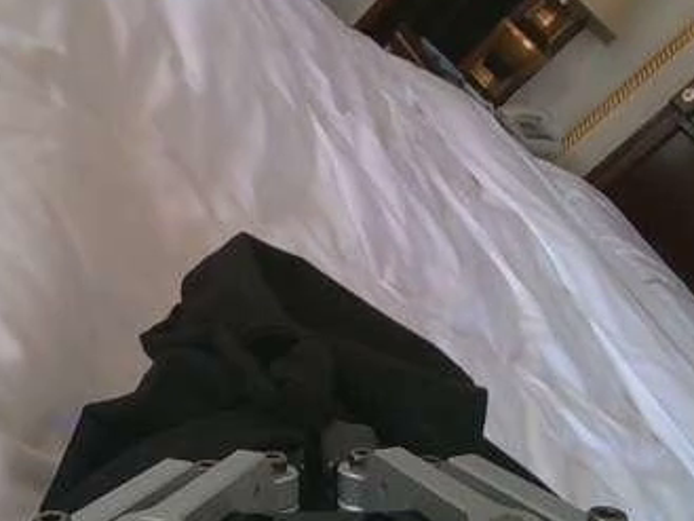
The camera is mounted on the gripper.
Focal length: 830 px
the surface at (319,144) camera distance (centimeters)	93.7
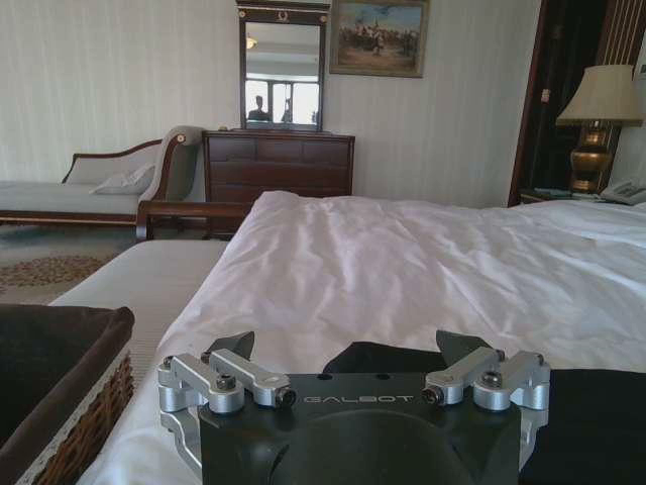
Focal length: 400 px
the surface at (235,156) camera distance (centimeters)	301.9
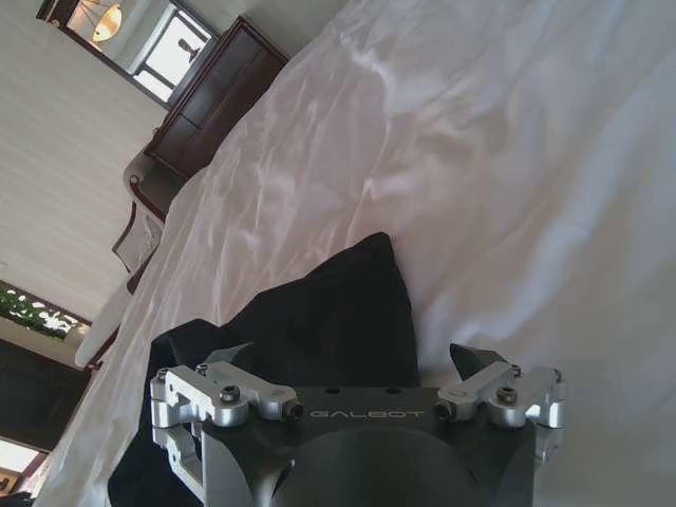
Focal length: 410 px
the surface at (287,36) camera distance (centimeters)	308.4
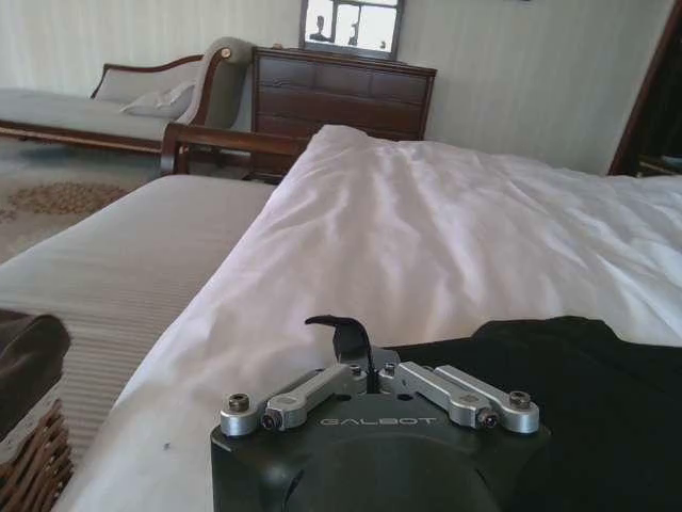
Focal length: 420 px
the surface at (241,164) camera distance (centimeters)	324.3
